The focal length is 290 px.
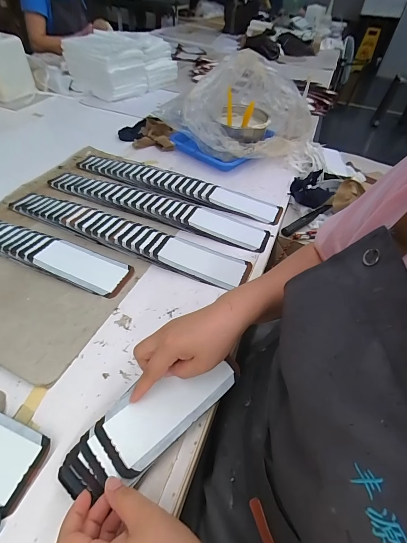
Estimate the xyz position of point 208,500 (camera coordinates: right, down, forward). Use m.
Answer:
(0.007, 0.299, 0.380)

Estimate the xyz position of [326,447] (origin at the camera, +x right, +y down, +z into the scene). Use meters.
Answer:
(0.084, 0.121, 0.199)

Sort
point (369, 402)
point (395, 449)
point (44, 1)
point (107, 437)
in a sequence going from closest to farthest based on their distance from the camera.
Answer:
point (395, 449) → point (369, 402) → point (107, 437) → point (44, 1)

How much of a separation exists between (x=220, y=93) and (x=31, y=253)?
2.058 ft

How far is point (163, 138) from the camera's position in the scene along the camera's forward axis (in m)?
0.787

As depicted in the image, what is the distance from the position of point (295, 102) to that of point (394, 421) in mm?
824

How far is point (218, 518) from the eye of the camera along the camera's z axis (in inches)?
14.32

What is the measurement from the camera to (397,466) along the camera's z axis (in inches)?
6.60

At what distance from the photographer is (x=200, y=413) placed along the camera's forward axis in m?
0.323

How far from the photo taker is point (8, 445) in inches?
11.87

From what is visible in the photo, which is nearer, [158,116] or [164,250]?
[164,250]

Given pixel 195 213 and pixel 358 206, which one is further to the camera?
pixel 195 213

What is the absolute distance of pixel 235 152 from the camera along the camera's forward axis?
722mm

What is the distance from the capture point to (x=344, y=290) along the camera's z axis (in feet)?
0.808

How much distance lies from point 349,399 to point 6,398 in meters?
0.367

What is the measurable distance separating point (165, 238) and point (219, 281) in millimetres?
131

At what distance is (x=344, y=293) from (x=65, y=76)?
1.241 metres

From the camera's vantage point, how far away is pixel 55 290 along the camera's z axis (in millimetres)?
457

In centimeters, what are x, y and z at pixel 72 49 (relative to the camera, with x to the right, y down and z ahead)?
(-44.3, -74.8, 97.8)

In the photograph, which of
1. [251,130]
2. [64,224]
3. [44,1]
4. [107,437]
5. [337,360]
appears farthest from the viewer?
[44,1]

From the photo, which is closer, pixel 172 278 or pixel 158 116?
pixel 172 278

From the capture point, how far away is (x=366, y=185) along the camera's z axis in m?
0.785

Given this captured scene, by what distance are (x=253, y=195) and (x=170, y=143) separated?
291 millimetres
